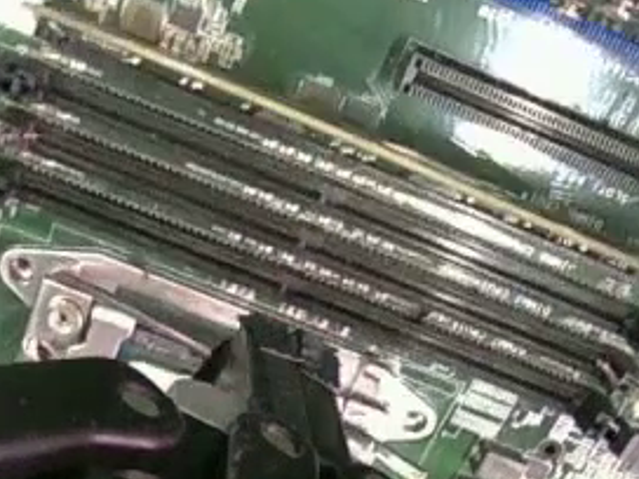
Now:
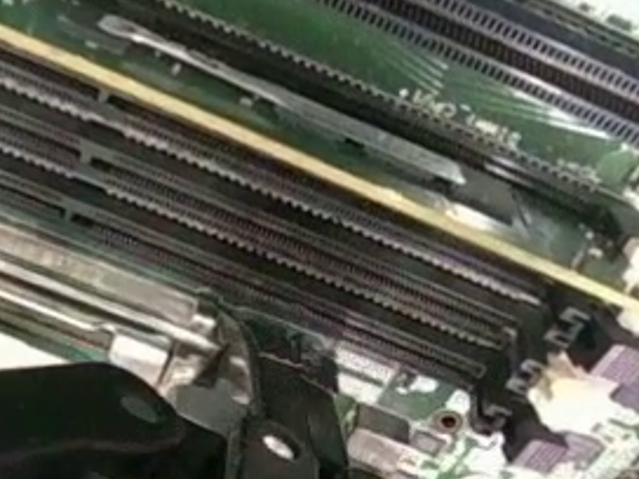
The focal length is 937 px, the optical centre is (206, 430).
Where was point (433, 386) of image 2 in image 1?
[539, 420]
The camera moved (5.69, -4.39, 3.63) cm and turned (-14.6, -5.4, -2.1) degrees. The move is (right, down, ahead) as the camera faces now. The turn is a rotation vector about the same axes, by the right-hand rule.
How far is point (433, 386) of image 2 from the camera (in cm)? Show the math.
In image 1: (539, 420)
Lens distortion: small
With the camera's turn undone = (539, 420) rotated by (14.6, 5.4, 2.1) degrees = (661, 185)
Parallax in x = 661 - 433 = 228 px
Pixels from centre = 661 - 206 = 455 px
Depth = (focal length × move right - pixels from centre × move ahead) / parallax = (937 × 5.69 - 455 × 3.63) / 228 = (5331.53 - 1651.65) / 228 = 3679.88 / 228 = 16.1 cm
